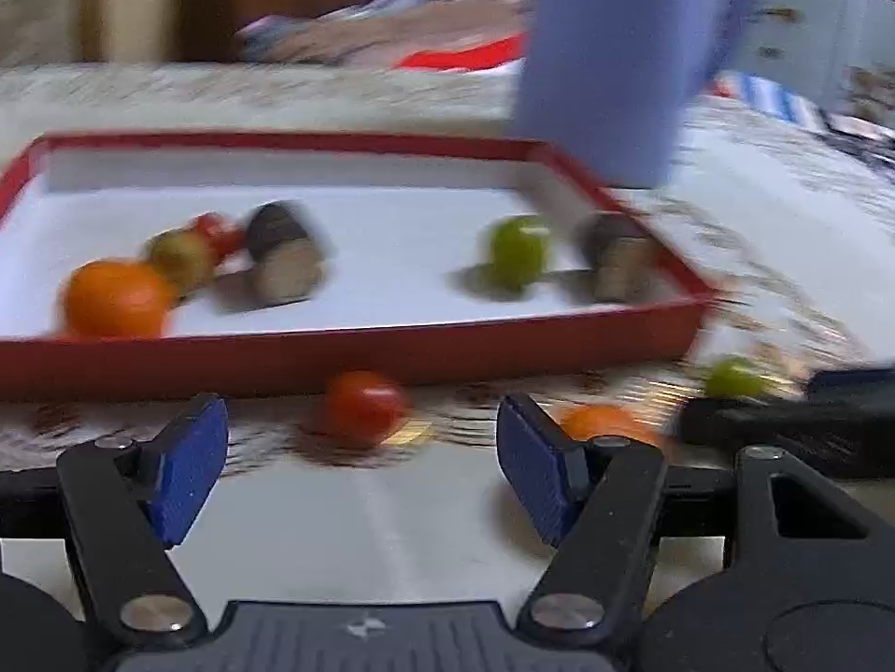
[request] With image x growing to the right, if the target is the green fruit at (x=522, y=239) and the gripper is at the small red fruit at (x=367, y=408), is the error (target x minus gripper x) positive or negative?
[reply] Positive
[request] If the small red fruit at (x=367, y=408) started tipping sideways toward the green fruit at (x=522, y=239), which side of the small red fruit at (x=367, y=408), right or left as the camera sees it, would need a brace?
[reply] Right
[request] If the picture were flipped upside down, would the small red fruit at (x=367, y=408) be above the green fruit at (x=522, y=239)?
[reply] Yes
